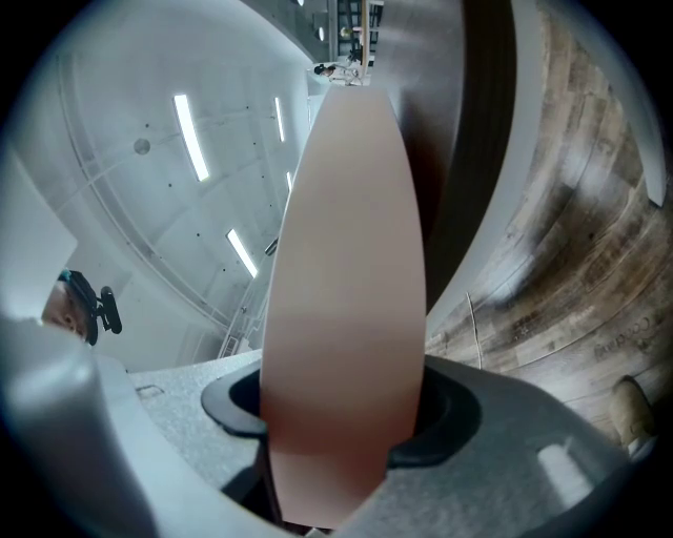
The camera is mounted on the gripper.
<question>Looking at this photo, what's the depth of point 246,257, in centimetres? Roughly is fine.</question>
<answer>~298 centimetres</answer>
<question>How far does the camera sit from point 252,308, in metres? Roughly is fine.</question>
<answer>~3.77 metres</answer>
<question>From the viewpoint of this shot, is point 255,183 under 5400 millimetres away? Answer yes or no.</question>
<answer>Yes</answer>
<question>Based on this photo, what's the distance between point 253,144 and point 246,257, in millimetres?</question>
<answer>~3424 millimetres</answer>
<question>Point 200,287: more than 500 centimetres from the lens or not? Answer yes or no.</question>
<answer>No</answer>
